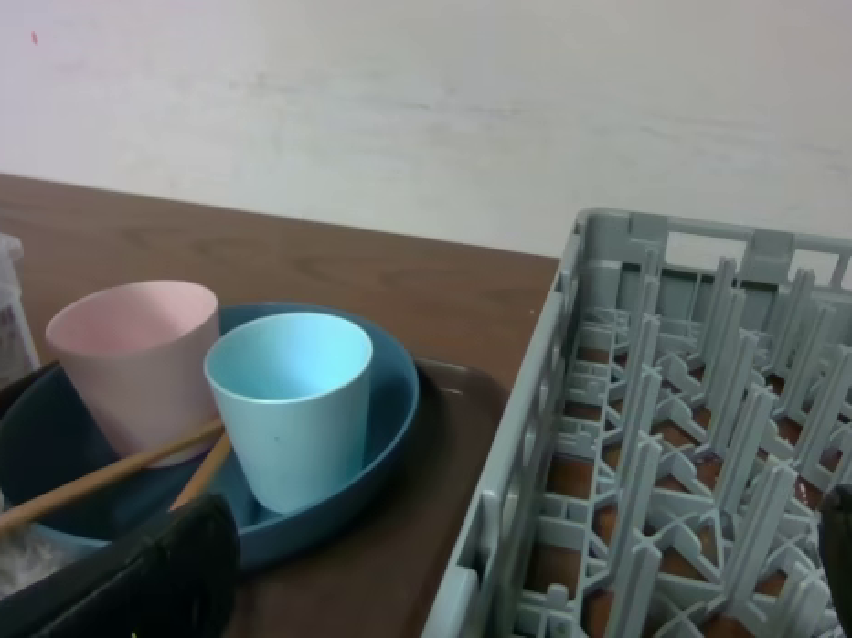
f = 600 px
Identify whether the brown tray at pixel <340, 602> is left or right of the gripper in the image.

Looks like left.

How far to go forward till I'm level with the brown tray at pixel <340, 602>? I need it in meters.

Approx. 0.119 meters.

